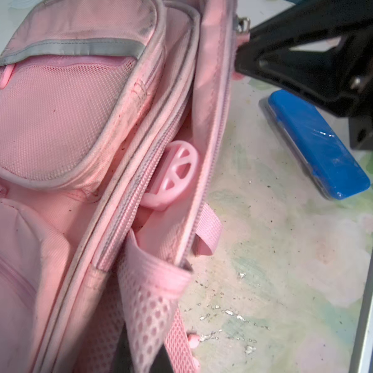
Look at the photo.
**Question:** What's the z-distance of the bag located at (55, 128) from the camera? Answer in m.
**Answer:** 0.129m

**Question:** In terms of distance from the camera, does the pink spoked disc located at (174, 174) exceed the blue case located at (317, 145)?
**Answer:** no

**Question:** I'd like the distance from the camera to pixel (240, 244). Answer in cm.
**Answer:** 26.0cm

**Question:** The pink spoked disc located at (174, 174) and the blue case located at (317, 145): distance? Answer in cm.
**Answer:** 27.8cm

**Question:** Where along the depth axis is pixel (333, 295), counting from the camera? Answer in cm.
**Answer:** 26.2cm

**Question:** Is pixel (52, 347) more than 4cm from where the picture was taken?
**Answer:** yes

